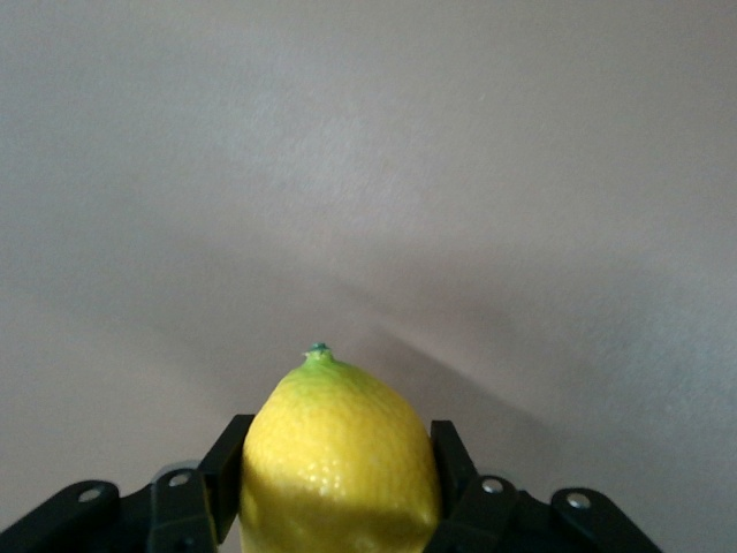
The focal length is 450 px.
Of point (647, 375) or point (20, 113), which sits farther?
point (20, 113)

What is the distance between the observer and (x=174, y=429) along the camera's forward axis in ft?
0.751

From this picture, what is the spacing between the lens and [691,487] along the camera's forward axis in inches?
7.86

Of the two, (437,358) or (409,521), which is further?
(437,358)

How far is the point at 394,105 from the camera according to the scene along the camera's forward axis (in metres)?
0.199

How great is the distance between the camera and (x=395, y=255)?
205 millimetres

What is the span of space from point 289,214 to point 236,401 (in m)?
0.097

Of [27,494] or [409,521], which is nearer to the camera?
[409,521]

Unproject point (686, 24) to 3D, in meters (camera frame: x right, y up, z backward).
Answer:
(0.128, 0.105, -0.181)

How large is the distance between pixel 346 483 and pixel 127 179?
0.611 ft

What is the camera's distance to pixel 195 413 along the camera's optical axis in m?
0.226

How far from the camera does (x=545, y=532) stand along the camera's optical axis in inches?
4.05

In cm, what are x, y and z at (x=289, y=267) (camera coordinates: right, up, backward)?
(-3.9, 0.6, -21.2)

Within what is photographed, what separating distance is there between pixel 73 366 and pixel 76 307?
0.106ft

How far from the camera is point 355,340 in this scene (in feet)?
0.695

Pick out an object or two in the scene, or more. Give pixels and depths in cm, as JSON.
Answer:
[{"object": "small oval yellow lemon", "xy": [336, 462], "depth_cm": 11.2}]

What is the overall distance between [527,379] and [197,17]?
8.92 inches

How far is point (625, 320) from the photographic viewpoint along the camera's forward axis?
0.642ft
